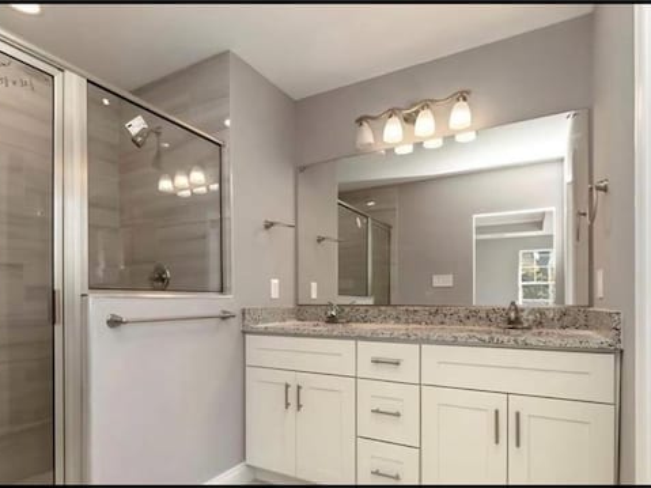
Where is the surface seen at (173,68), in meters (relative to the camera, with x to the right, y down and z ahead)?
(-0.82, -0.95, 2.34)

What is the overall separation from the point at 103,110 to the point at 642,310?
79.6 inches

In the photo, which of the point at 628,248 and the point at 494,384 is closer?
the point at 628,248

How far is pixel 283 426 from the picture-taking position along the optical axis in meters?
2.09

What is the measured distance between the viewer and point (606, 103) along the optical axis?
1.72 metres

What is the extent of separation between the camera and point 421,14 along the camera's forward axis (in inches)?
79.4

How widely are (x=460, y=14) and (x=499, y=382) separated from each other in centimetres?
160

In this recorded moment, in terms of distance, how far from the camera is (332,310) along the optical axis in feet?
8.32

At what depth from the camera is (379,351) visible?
1.90 metres

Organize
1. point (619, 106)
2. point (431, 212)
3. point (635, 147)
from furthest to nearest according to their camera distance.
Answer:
1. point (431, 212)
2. point (619, 106)
3. point (635, 147)

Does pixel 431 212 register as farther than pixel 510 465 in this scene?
Yes

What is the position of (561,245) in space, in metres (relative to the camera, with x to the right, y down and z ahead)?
(1.11, 0.01, 2.12)

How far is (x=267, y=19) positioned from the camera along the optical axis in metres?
2.04

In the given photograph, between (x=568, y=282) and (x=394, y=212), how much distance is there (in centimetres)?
92

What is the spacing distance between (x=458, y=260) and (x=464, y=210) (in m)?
0.27

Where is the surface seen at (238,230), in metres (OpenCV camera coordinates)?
(-0.46, -0.07, 2.28)

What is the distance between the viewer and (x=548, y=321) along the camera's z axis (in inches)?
81.6

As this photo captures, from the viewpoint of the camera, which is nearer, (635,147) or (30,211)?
(635,147)

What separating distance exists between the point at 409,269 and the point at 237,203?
39.6 inches

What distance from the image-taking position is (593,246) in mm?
1959

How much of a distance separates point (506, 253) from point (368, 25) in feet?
4.23

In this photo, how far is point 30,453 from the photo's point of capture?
67.7 inches

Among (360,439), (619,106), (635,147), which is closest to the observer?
(635,147)
